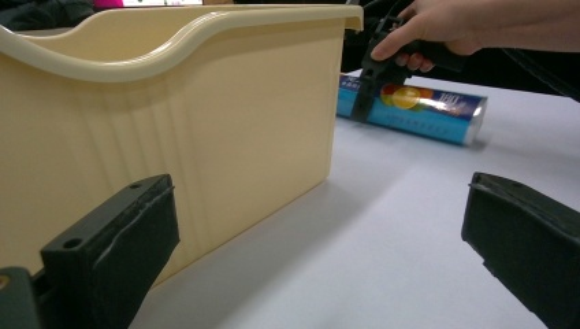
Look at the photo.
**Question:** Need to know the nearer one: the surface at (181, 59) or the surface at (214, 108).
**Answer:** surface at (181, 59)

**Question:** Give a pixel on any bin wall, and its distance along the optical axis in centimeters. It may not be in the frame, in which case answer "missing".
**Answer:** (205, 137), 18 centimetres

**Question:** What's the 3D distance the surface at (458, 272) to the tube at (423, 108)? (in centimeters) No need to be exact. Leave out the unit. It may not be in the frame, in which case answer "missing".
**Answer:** 22

